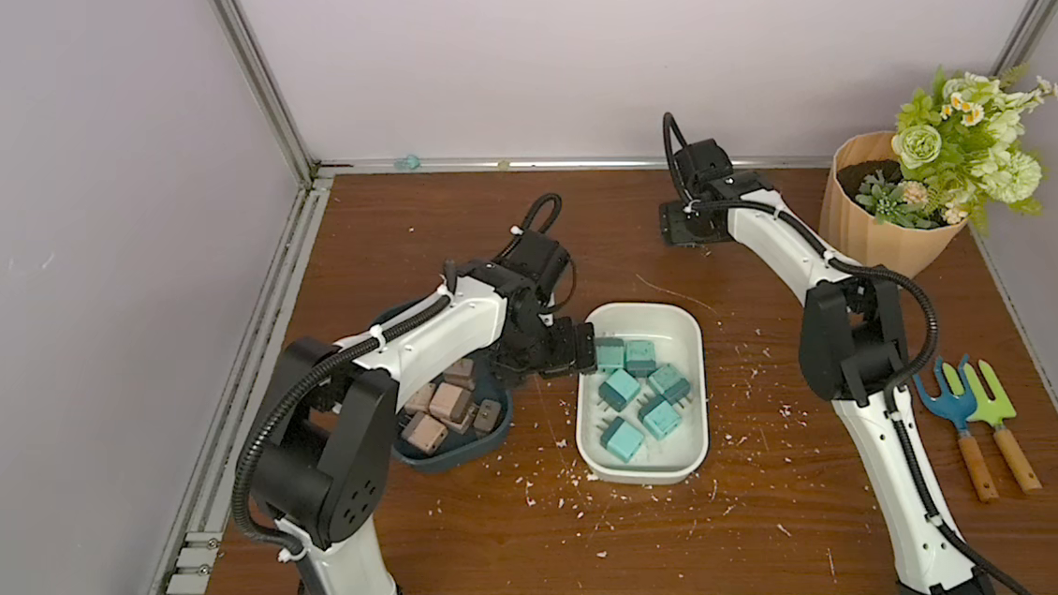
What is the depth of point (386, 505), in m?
0.85
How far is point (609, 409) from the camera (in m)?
0.93
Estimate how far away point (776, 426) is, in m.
0.92
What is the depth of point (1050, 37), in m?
1.02
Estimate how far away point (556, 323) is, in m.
0.84
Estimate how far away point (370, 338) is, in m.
0.53
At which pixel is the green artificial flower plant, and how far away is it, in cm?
(959, 156), 86.3 cm
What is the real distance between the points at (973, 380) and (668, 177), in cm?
52.1
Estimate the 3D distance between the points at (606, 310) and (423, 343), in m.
0.43
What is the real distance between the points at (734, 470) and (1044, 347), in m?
0.55
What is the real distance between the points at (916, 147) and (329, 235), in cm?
91.3
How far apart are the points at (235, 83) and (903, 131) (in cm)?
99.4
